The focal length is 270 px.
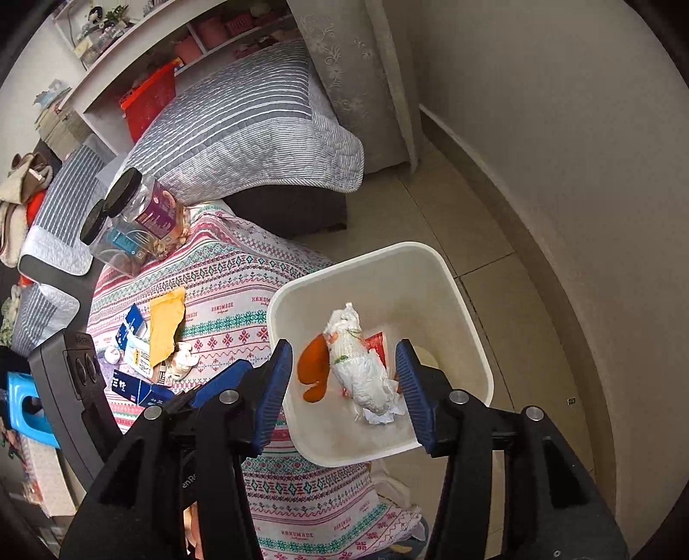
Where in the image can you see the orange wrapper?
(315, 366)

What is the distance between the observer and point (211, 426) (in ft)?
0.204

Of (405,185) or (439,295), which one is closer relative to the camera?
(439,295)

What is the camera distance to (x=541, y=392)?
402 millimetres

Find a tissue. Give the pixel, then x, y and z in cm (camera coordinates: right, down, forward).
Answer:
(183, 360), at (-22.0, 10.8, 30.4)

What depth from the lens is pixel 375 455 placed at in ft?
0.739

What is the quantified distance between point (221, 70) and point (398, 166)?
624 mm

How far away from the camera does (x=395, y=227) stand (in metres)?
0.635

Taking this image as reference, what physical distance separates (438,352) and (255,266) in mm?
319

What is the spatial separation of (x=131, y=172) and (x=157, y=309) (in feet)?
0.769

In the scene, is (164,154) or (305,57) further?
(305,57)

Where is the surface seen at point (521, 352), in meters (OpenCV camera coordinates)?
(0.369, 0.149, 0.450)

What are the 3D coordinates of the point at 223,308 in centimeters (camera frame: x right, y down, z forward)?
(-16.9, 3.8, 34.2)

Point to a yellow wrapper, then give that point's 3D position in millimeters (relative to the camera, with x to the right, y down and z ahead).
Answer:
(166, 328), at (-255, 67, 315)

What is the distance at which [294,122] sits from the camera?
35.3 cm

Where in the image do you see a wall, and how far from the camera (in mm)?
(560,172), 302 mm

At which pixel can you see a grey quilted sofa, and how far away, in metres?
(241, 125), 0.351 metres

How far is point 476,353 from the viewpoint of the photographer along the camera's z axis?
0.248 metres

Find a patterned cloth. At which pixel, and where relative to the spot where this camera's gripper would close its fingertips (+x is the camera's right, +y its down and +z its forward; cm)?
(241, 276), offset (-14.6, -4.3, 22.7)

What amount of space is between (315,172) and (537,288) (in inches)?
20.53

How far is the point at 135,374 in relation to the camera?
0.344 metres

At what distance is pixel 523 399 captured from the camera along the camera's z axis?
0.410 meters

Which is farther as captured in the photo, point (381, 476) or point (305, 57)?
point (305, 57)
